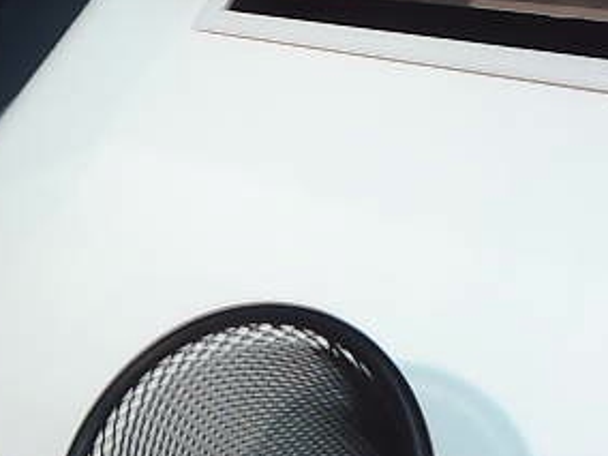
Out of the surface at (x=58, y=377) and the surface at (x=598, y=350), the one further from the camera is the surface at (x=58, y=377).
Of the two, the surface at (x=452, y=281) and the surface at (x=309, y=20), the farther is the surface at (x=309, y=20).
The camera sees the surface at (x=58, y=125) at a depth of 478 mm.
The surface at (x=148, y=384) is at a depth of 243 mm.
The z-distance from the camera to the surface at (x=394, y=228) is 360 mm.
The segment joining the surface at (x=452, y=281) and the surface at (x=394, y=228) has a length of 33 mm.
